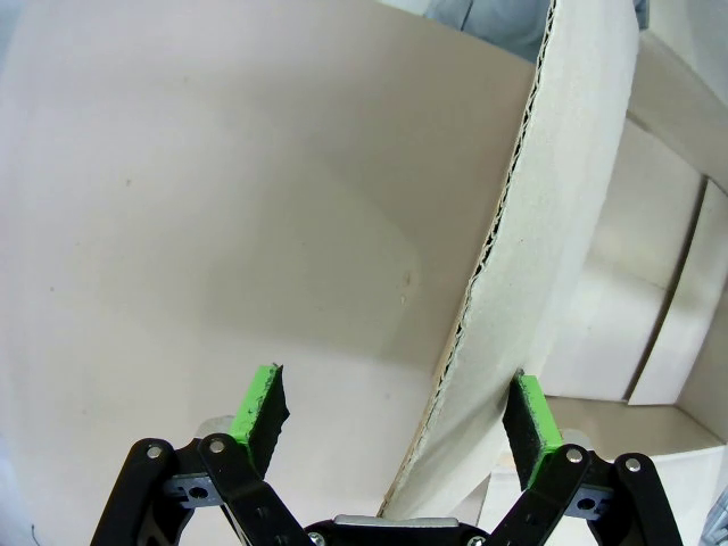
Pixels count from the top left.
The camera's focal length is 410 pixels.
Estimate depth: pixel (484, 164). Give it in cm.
26.2 cm
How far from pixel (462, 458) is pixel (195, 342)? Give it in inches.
7.6 in
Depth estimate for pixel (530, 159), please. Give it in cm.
9.9 cm
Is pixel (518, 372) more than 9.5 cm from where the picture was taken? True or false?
true
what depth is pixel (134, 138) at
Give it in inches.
8.5 in
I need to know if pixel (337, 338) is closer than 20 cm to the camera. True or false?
false
